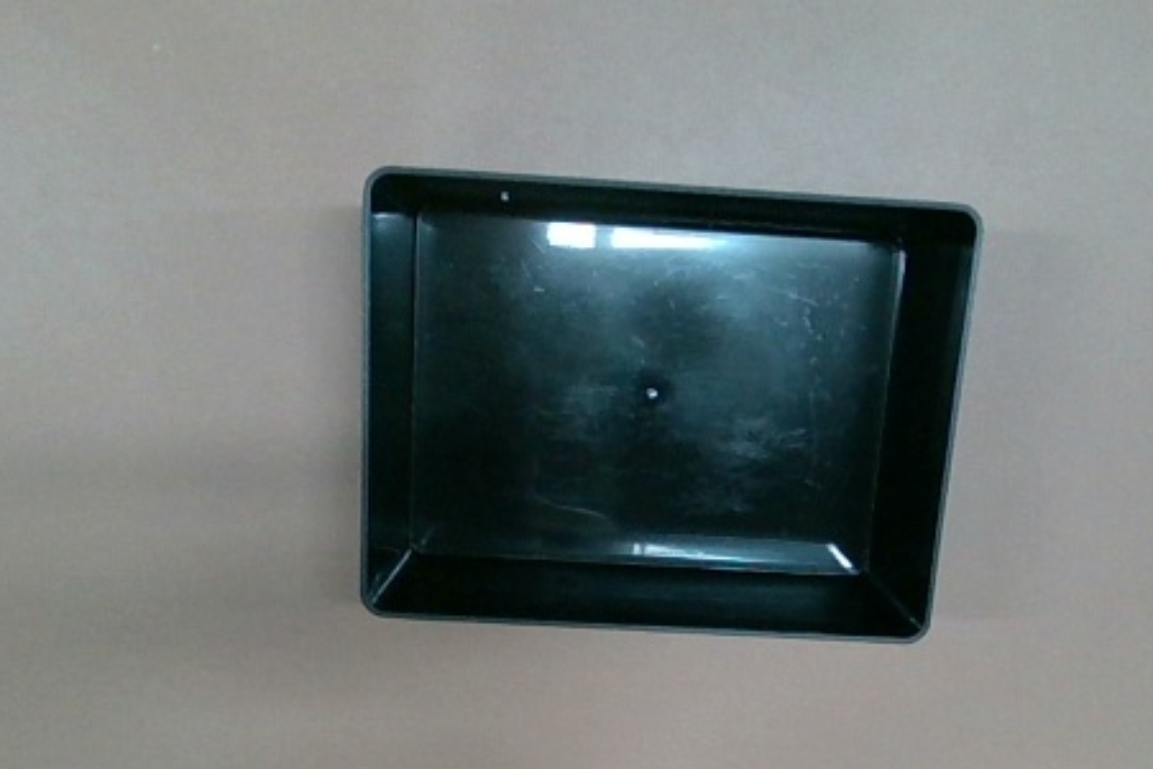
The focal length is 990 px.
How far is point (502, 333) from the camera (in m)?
0.631
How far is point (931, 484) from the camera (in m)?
0.576
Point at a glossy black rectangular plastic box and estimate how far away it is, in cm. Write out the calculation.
Location: (921, 427)
Edges: (365, 391), (951, 427)
Size in pixels = √((951 − 365)² + (427 − 391)²) = 587 px
Actual size ≈ 33.5 cm
Depth = focal length × actual size ÷ size in pixels = 990 × 33.5 ÷ 587 = 56.5 cm
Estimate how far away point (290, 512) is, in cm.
65.8
